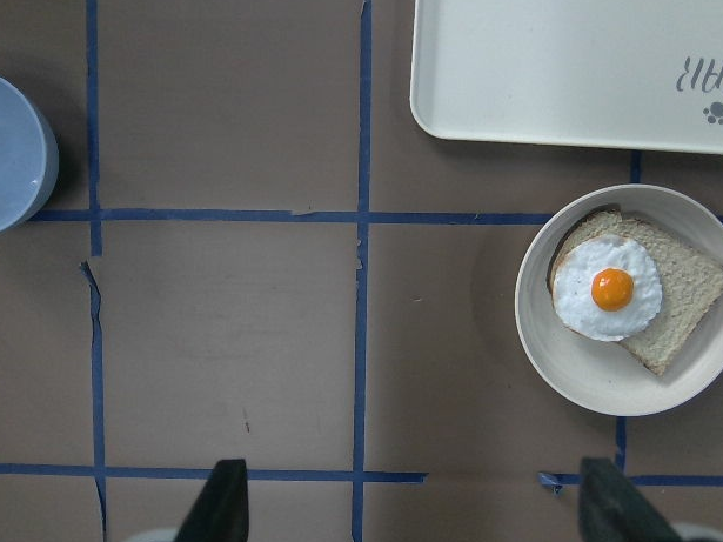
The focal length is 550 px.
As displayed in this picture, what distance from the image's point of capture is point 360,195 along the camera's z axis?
1.599ft

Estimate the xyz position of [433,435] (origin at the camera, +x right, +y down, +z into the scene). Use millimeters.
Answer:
(66, 151, 499)

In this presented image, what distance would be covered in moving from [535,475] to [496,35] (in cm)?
39.6

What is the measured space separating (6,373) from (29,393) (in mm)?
28

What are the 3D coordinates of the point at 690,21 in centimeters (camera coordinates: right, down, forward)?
(28.7, -21.7, 47.2)

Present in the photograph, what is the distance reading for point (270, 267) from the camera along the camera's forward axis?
1.616ft

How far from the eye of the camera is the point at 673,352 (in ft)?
1.54

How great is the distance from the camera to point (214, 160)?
1.601 ft

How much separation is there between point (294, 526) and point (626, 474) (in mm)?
311

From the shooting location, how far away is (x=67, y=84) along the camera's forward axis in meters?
0.49

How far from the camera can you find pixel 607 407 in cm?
47.4

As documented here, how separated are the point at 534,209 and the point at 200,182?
11.76 inches

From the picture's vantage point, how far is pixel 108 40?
0.48 metres

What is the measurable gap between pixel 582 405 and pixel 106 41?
0.52m

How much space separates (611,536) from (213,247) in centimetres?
42.3

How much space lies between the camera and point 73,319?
498mm

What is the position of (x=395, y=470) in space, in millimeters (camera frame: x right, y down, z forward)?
(31, 185, 502)

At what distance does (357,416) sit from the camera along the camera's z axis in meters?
0.50
